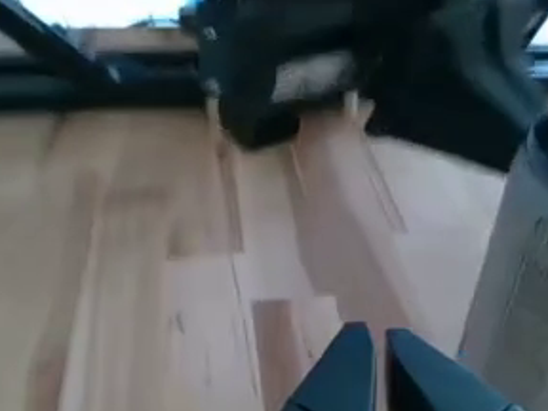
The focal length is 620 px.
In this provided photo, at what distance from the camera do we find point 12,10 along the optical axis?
1.506 ft

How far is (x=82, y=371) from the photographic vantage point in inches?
11.46

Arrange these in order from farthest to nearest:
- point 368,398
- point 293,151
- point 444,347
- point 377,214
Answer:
point 293,151, point 377,214, point 444,347, point 368,398

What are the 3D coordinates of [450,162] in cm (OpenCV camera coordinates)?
(12.9, -3.1, 44.3)

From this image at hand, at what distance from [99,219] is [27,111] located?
161 mm

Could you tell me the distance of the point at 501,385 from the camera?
0.173m

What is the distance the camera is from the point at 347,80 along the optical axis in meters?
0.221

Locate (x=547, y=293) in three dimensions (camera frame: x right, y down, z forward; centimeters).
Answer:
(6.8, 2.2, 14.8)

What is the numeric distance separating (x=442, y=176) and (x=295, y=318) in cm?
17.3

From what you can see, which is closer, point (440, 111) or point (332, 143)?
point (440, 111)

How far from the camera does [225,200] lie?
1.318 ft

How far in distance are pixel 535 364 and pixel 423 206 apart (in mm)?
242

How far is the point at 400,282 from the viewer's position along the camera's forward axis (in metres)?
0.338

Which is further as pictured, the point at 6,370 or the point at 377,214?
the point at 377,214

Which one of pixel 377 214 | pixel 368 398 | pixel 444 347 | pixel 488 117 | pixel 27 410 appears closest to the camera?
pixel 368 398

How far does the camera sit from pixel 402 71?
21.8 cm

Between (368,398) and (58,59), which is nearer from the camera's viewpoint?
(368,398)

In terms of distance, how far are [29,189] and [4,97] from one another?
117 millimetres

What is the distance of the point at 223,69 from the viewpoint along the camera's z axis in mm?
204

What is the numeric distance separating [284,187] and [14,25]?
0.226 m

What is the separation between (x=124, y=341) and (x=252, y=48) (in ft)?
0.577

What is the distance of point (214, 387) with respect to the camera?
28.2 centimetres

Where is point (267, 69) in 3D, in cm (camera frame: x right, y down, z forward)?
(-0.1, -4.0, 18.8)
